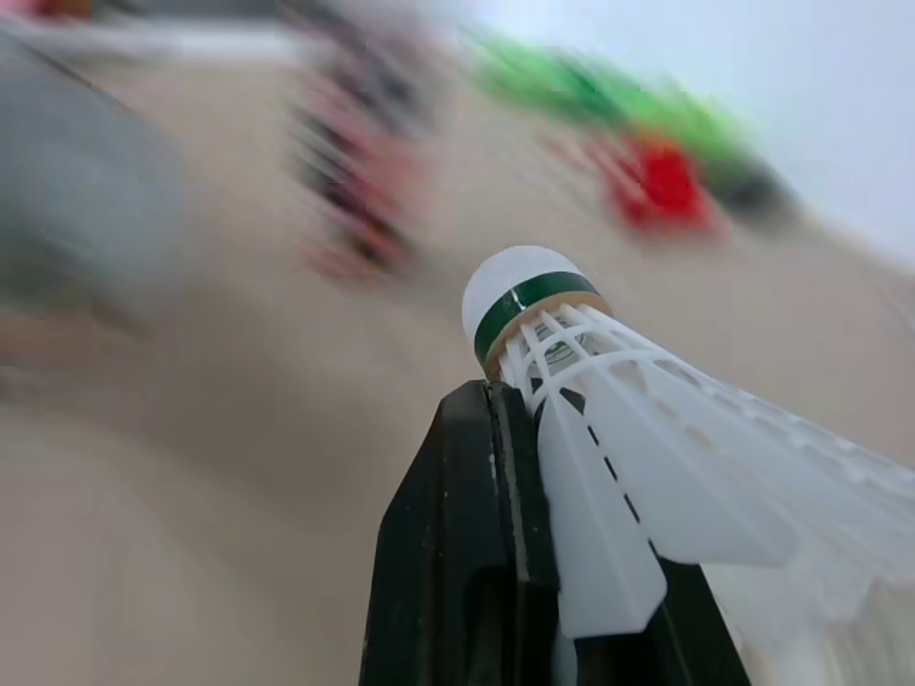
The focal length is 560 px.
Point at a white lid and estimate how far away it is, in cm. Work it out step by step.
Pixel: (509, 267)
Edge pixels: (461, 313), (557, 252)
Apparent span = sqrt((557 - 461)**2 + (313 - 252)**2) = 114 px
Physical span ~ 2.1 cm
Distance = focal length * physical span / apparent span = 560 * 2.1 / 114 = 10.3 cm
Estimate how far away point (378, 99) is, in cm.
27.3
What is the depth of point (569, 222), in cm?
45.7
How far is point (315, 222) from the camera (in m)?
0.32
